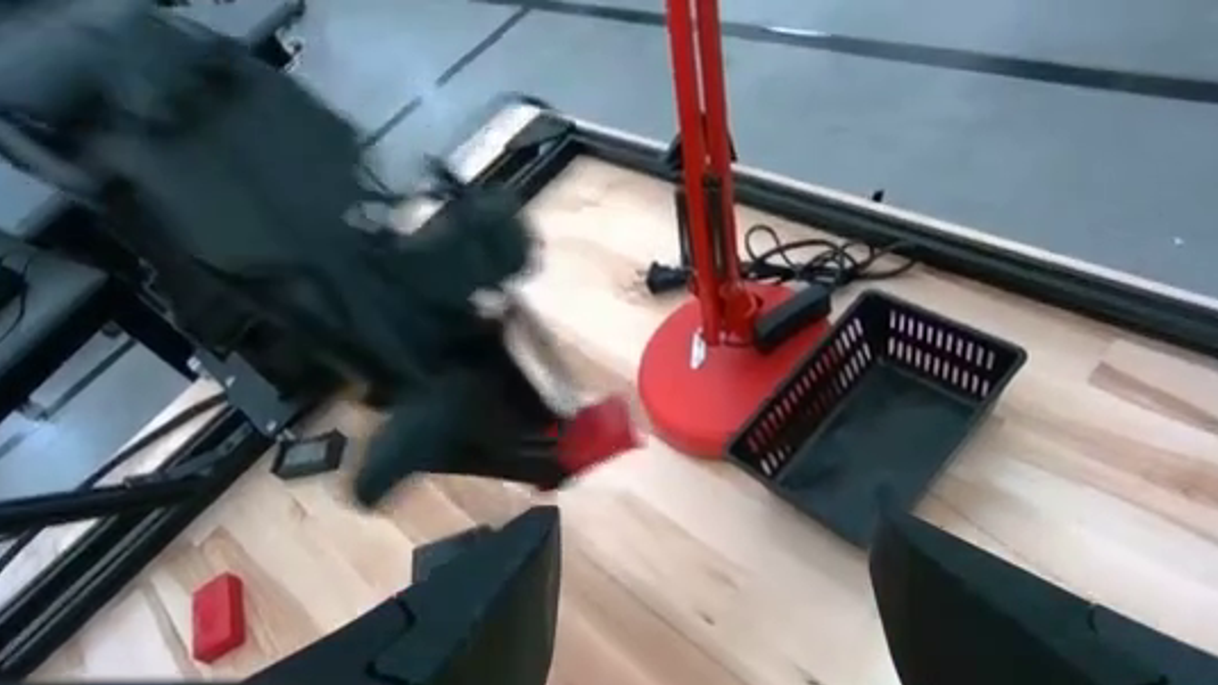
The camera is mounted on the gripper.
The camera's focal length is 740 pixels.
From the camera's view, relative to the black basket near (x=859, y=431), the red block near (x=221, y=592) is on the left.
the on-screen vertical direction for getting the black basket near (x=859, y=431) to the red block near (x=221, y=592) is down
